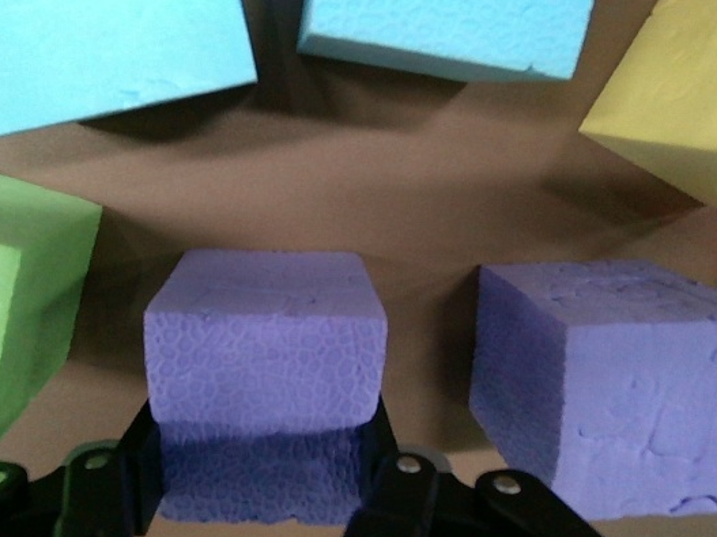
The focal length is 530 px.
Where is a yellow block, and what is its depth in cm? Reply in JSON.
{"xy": [663, 109], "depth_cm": 14.6}
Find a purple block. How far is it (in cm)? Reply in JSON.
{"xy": [602, 384], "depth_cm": 13.5}
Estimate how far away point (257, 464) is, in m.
0.136
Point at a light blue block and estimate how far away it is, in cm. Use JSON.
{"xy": [87, 10], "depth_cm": 10.7}
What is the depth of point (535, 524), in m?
0.094
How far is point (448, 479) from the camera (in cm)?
11.9
